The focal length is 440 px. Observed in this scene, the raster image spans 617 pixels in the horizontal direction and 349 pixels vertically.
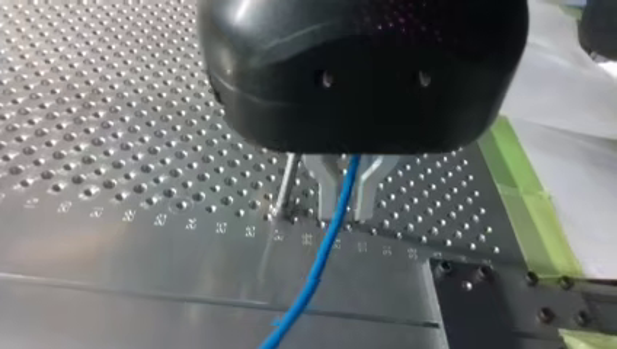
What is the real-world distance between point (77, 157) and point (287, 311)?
0.614 feet

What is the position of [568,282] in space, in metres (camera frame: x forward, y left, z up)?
(0.336, -0.193, -0.072)

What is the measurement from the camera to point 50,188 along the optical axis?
0.29 meters

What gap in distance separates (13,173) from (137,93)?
0.405 ft

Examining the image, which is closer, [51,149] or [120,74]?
[51,149]

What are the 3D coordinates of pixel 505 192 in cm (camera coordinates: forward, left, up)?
(40.0, -17.3, -0.4)

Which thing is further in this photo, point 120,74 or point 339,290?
point 120,74

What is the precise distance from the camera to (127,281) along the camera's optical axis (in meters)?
0.26

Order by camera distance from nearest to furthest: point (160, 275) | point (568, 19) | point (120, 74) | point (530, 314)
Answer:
1. point (160, 275)
2. point (530, 314)
3. point (120, 74)
4. point (568, 19)

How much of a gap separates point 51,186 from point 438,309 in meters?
0.27

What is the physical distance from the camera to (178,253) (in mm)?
282

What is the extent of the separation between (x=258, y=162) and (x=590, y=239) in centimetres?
29.1

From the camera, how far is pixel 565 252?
0.36 m

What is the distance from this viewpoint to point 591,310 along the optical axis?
1.078 ft

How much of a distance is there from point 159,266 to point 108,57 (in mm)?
235

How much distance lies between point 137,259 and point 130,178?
0.239 feet

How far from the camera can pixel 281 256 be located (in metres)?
0.30

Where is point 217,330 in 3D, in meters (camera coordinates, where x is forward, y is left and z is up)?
(0.253, 0.055, -0.081)

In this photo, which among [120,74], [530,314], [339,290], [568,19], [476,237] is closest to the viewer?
[339,290]

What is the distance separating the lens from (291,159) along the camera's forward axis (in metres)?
0.29

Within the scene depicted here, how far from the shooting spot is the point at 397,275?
1.011ft

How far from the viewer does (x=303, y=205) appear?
13.15 inches

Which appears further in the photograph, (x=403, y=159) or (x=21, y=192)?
(x=403, y=159)
